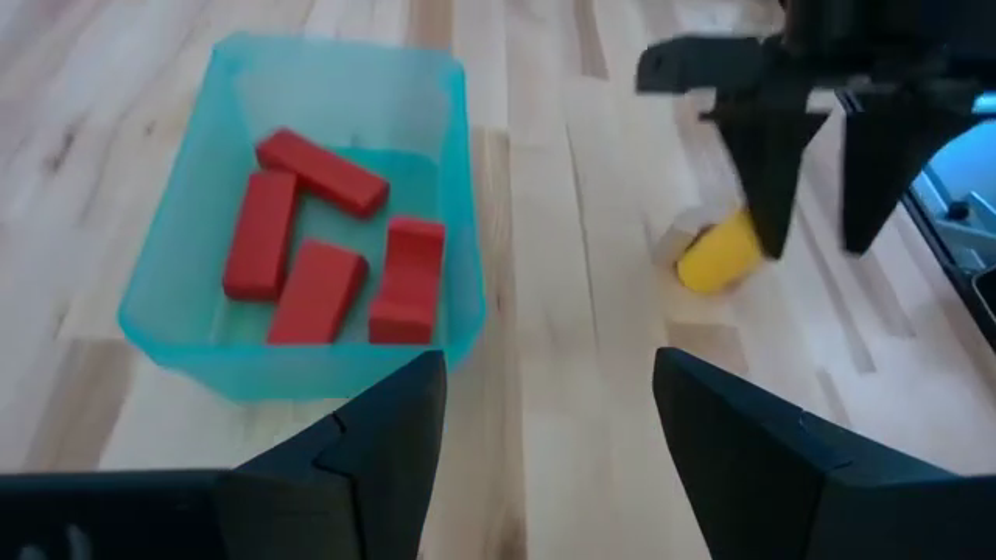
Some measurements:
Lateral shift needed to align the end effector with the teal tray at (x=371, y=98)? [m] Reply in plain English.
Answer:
The sideways correction needed to align the end effector with the teal tray at (x=371, y=98) is 0.090 m left.
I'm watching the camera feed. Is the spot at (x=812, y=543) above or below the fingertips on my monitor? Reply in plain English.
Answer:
The spot at (x=812, y=543) appears below the fingertips in the image.
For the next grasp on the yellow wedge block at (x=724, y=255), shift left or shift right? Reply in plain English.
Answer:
Aligning the TCP with the yellow wedge block at (x=724, y=255) requires a shift to the right.
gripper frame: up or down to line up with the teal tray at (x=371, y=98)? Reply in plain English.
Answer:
In the tool frame, pointing straight at the teal tray at (x=371, y=98) requires the gripper to move up.
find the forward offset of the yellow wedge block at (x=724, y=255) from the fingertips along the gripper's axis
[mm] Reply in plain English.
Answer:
Along where the gripper points, the separation between its tips and the yellow wedge block at (x=724, y=255) is 168 mm.
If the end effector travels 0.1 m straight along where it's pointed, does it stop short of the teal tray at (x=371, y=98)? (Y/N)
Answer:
Y
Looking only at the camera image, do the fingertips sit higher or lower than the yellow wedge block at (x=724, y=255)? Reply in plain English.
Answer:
In the camera image, the fingertips appear lower than the yellow wedge block at (x=724, y=255).
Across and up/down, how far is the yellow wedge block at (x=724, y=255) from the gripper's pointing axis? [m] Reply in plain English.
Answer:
The sideways and vertical offset from the gripper's axis to the yellow wedge block at (x=724, y=255) is 0.110 m right and 0.023 m down.
